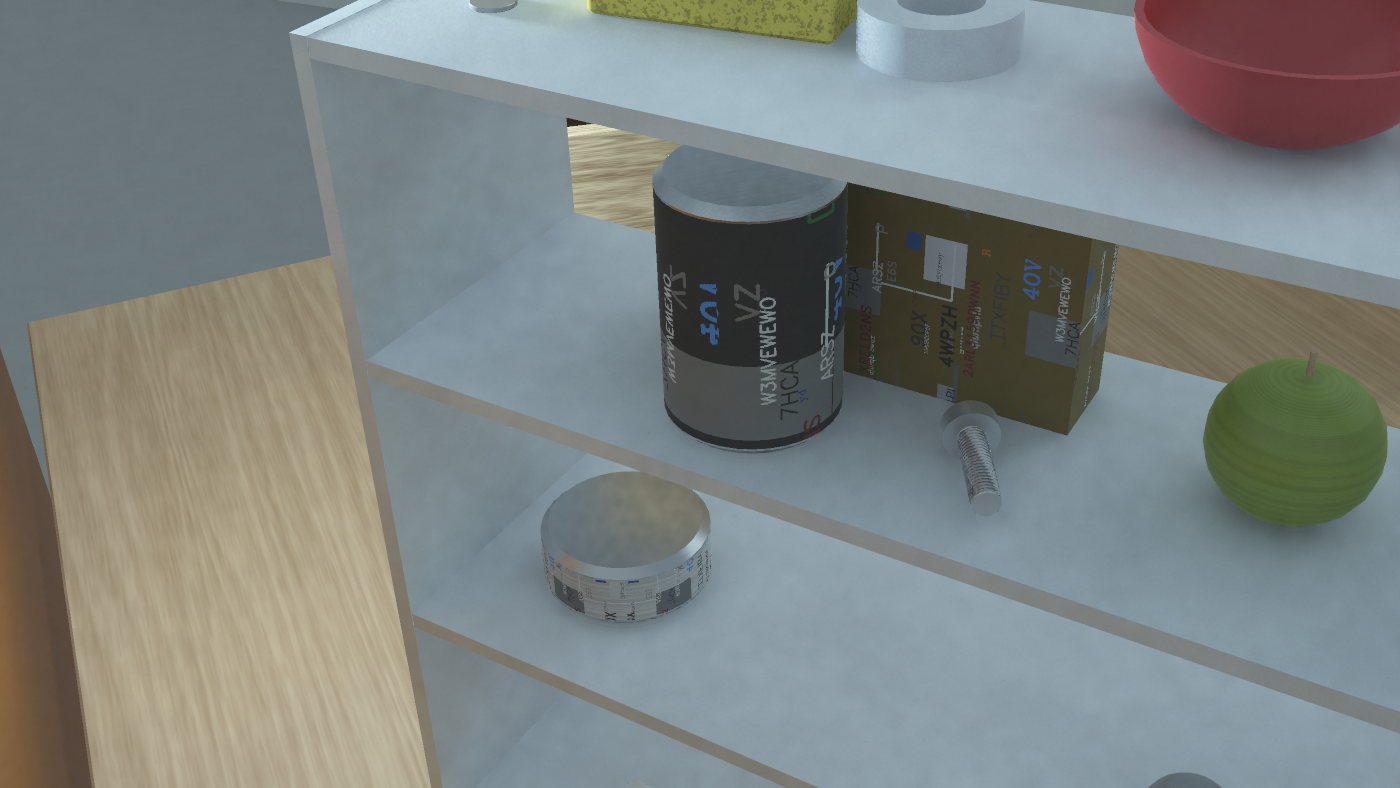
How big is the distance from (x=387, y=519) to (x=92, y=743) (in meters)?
0.315

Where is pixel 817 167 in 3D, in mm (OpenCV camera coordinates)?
(38, -74, 503)

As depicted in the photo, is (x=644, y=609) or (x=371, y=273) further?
(x=644, y=609)

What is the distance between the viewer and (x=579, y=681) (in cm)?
72.3

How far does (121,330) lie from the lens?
1.310m

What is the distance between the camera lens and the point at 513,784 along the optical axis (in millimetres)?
867

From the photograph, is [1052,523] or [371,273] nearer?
[1052,523]

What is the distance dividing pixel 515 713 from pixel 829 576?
22.0 centimetres

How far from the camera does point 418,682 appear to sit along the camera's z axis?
79.4cm

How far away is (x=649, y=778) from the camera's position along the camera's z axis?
0.868m

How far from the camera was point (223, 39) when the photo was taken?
13.850 feet

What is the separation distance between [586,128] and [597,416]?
0.304 m

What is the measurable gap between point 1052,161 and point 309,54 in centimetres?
29.4

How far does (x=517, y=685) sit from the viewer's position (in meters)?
0.876

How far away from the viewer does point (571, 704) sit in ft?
3.009

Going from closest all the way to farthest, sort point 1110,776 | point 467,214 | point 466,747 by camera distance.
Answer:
point 1110,776
point 467,214
point 466,747

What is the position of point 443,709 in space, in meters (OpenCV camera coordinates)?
(-0.136, 0.167, 0.815)
